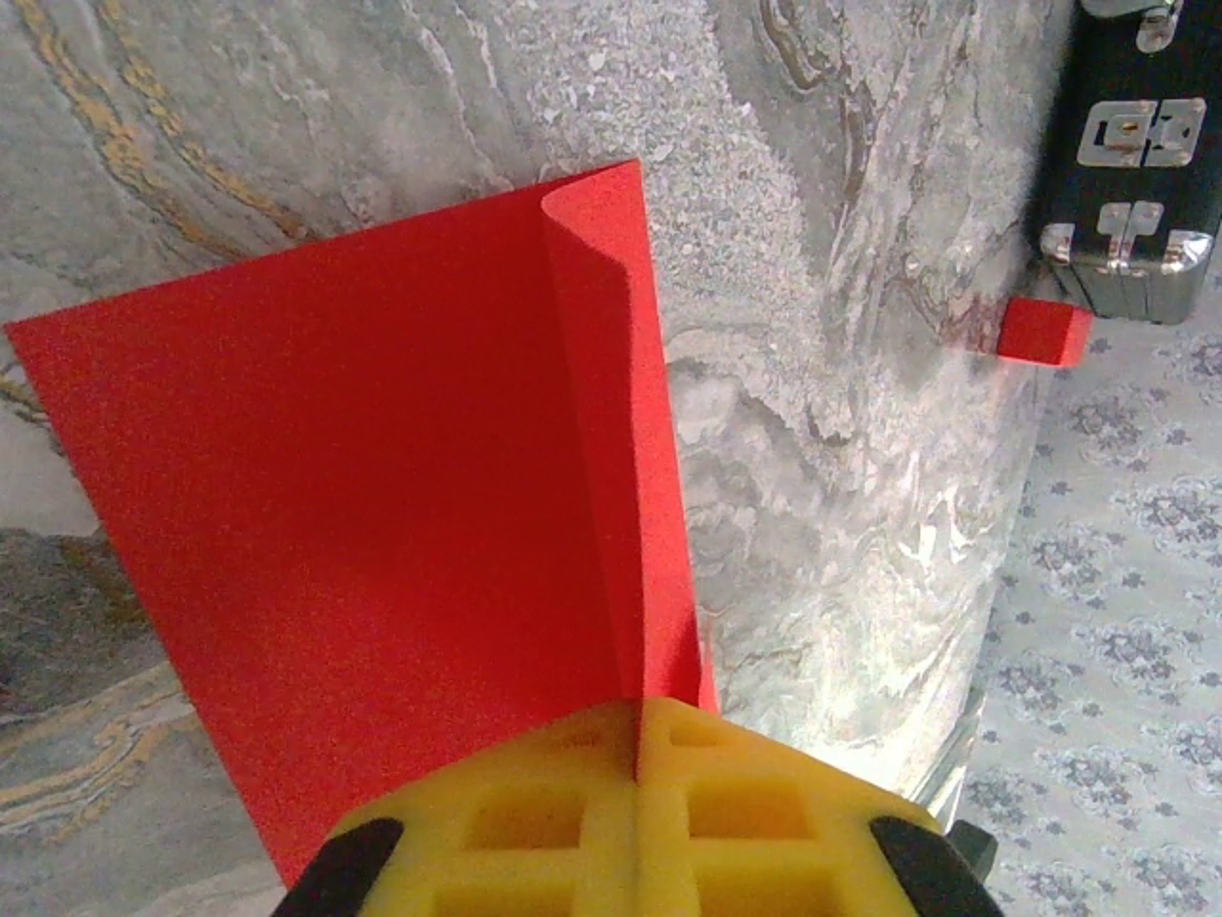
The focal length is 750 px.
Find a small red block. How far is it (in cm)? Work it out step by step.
Location: (1041, 327)
Opposite edges: (1039, 365), (1050, 301)
Span in the image = sqrt((1050 - 1039)**2 + (365 - 301)**2) = 65 px
True span ~ 3.1 cm
Distance from the camera = focal length * true span / span in the image = 750 * 3.1 / 65 = 35.8 cm
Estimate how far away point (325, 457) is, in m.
0.097
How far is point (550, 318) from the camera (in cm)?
11.6
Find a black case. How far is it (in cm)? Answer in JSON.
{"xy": [1148, 132], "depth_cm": 31.2}
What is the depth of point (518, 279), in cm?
11.0
